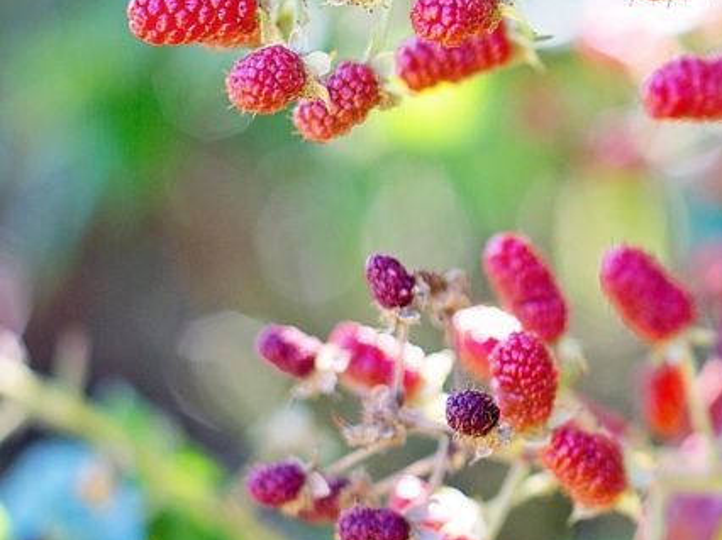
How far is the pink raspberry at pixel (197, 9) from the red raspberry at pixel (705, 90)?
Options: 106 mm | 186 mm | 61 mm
106 mm
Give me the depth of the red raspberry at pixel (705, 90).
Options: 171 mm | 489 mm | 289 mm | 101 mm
489 mm
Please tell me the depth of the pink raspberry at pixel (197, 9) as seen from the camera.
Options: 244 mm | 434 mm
434 mm
